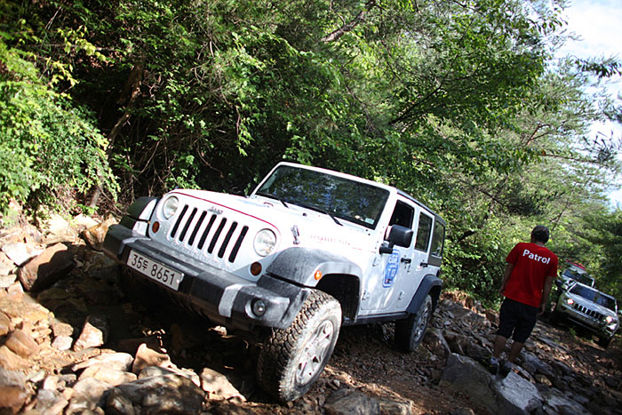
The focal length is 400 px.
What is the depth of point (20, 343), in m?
2.703
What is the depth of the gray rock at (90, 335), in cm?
318.2
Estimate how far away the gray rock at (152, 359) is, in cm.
294.3
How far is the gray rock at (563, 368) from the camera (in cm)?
680.9
